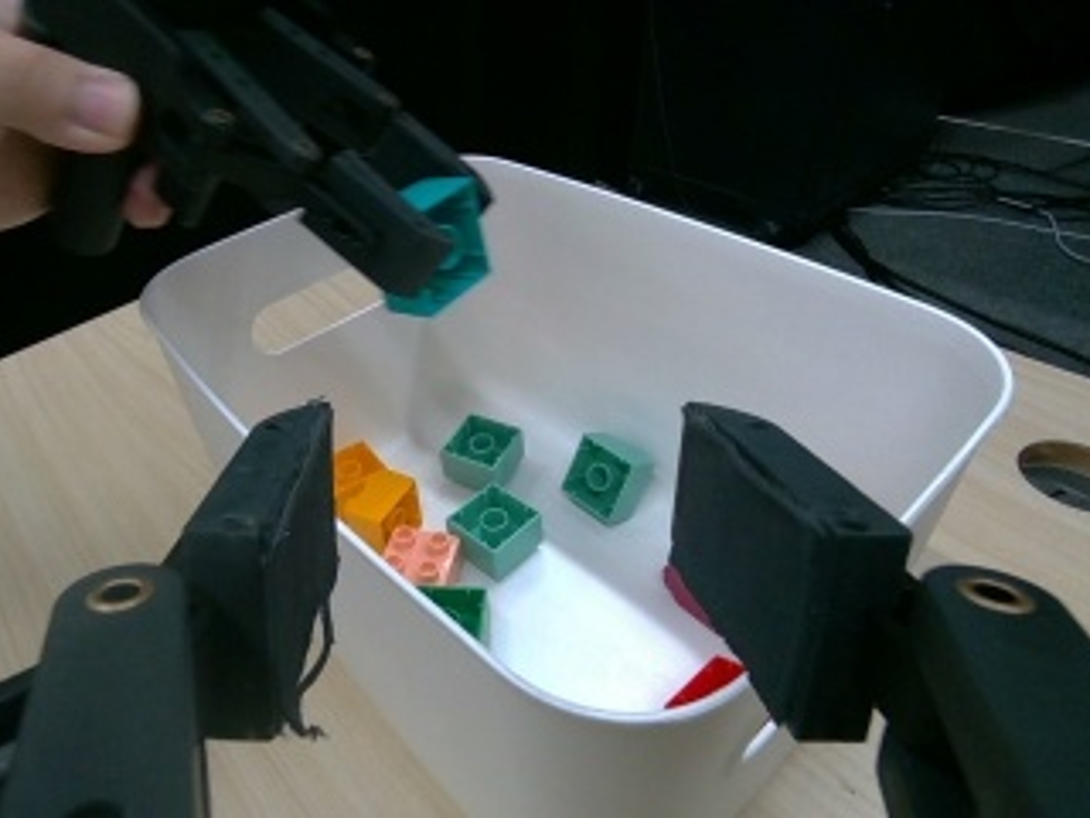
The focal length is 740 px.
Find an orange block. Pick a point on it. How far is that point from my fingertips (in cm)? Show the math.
Where the fingertips would meet: at (500, 450), depth ≈ 11.2 cm
Orange block: at (420, 553), depth ≈ 32.8 cm
Ahead = object depth - fingertip depth = 32.8 - 11.2 = 21.6 cm
Right of the fingertips ≈ -1.8 cm
Down from the fingertips ≈ 5.8 cm
Distance = √(ahead² + right² + down²) = √(21.6² + (-1.8)² + 5.8²) = 22.4 cm
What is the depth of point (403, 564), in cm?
32.1
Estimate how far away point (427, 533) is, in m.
0.337
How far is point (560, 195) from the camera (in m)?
0.326
